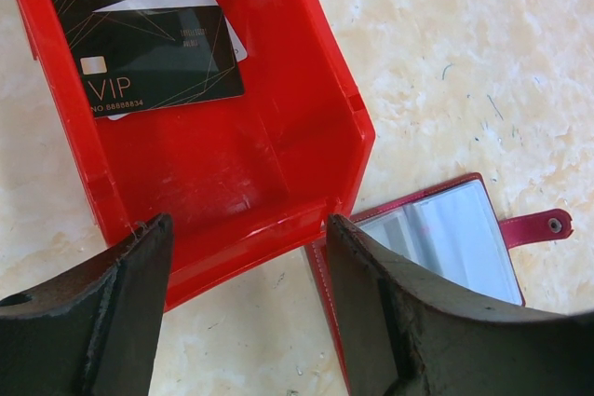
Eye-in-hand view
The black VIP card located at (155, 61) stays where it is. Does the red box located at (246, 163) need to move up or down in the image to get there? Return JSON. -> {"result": "up"}
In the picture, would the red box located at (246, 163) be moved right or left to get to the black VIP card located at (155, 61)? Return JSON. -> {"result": "left"}
